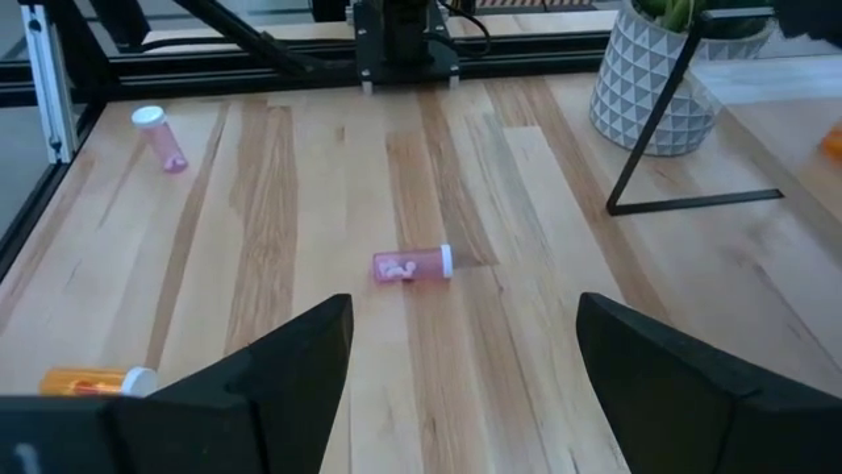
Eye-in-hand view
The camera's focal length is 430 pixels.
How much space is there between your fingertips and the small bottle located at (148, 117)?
About 16.1 inches.

